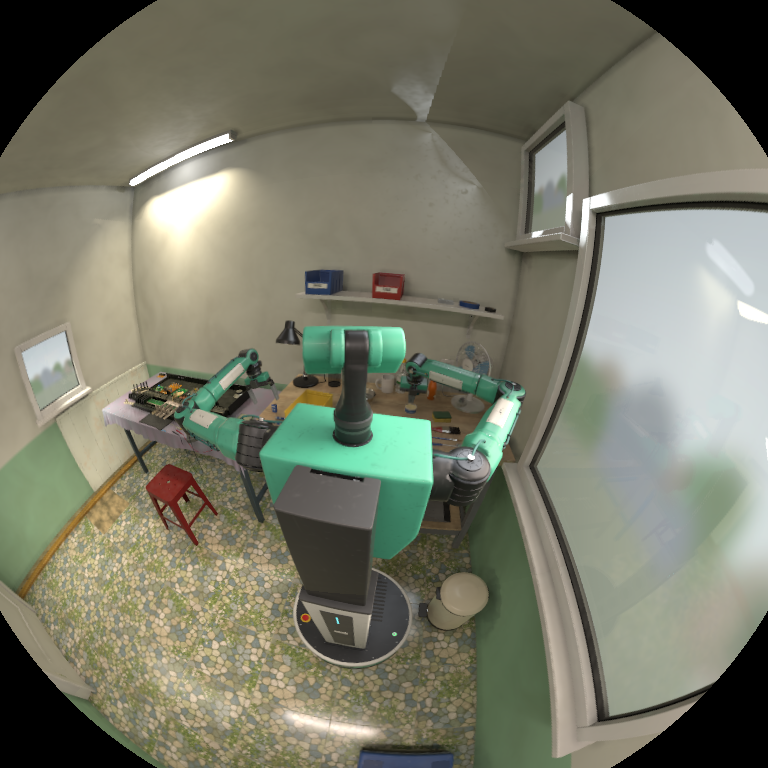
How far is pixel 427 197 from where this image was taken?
1.24 metres

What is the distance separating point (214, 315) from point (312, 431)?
172.2 centimetres

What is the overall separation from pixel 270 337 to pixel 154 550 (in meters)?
1.80

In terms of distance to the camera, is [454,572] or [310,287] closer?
[310,287]

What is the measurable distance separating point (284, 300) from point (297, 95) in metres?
1.26

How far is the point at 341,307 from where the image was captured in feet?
5.17

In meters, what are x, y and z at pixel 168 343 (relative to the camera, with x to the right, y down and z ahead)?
(-1.925, -0.362, 1.844)

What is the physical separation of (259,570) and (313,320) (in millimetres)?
1645

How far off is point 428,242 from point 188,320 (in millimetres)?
1884

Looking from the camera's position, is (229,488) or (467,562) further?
(229,488)

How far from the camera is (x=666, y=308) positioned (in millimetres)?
359

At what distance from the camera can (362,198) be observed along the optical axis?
1.28m

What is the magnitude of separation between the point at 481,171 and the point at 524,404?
1.31 m

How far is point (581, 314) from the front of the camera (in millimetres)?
697

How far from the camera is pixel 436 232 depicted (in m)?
1.32

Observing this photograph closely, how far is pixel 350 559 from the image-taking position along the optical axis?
1.214 ft

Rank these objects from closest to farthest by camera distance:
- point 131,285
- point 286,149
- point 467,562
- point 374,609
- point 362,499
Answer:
1. point 362,499
2. point 374,609
3. point 286,149
4. point 467,562
5. point 131,285

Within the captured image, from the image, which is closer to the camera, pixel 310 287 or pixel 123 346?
pixel 310 287

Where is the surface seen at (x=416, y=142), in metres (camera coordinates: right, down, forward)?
(0.185, -1.373, 1.085)

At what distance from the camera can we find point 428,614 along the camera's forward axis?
1.10 metres

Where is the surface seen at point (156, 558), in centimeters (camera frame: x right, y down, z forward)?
(-155.9, 119.6, 108.5)

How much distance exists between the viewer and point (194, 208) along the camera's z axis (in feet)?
4.37

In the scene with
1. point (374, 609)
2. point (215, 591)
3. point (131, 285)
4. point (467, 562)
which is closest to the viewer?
point (374, 609)
